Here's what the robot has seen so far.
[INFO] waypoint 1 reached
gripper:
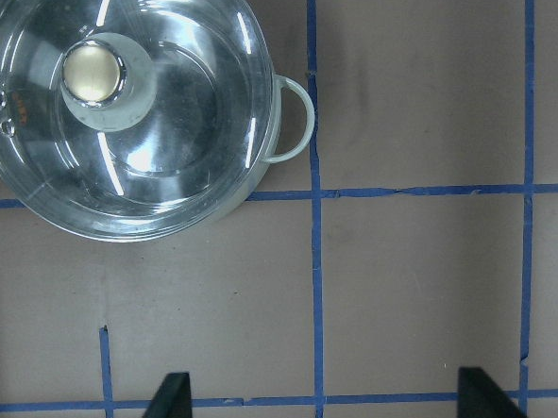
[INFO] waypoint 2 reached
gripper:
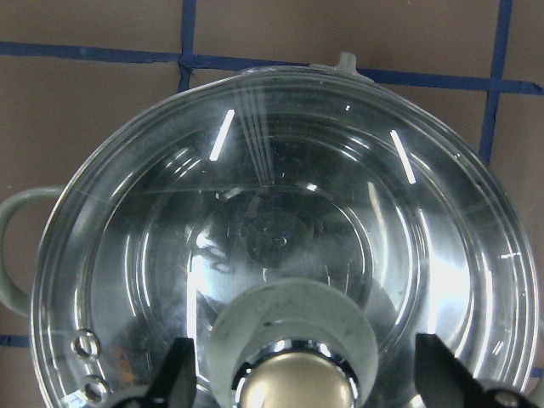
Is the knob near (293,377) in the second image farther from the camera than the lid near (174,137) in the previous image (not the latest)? No
